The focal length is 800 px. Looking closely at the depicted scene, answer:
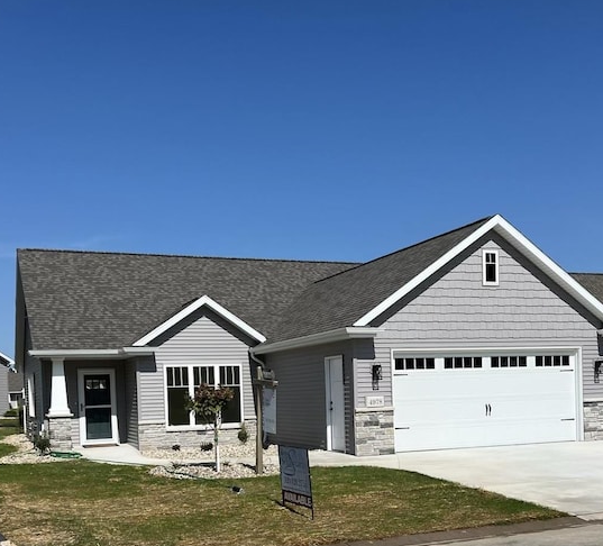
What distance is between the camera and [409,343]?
19366mm

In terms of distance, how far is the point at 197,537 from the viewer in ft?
33.0

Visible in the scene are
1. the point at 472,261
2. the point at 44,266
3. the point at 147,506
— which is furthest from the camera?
the point at 44,266

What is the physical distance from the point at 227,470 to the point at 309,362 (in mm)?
5235

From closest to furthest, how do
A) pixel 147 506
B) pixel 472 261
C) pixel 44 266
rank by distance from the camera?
pixel 147 506 < pixel 472 261 < pixel 44 266

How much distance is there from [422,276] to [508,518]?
361 inches

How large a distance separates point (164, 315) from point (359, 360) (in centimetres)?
866

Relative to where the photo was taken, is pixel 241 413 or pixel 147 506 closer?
pixel 147 506

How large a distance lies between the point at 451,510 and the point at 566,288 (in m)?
11.1

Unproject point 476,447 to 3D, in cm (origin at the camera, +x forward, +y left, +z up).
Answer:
(1976, -430, -429)

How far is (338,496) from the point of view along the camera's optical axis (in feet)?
42.3

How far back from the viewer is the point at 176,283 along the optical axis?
27.5 metres

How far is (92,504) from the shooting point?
1272 cm

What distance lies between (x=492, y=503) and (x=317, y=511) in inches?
102

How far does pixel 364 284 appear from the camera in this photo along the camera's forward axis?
22.1 meters

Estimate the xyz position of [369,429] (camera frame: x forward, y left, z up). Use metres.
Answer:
(18.70, -1.60, -3.65)

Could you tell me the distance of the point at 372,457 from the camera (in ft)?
60.4

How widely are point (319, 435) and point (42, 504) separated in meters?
9.34

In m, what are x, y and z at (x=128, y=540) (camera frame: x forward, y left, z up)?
(9.97, 2.15, -3.33)

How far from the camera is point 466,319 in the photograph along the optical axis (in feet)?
65.7

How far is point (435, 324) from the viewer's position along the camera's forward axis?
1973 cm

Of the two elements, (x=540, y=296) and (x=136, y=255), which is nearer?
(x=540, y=296)
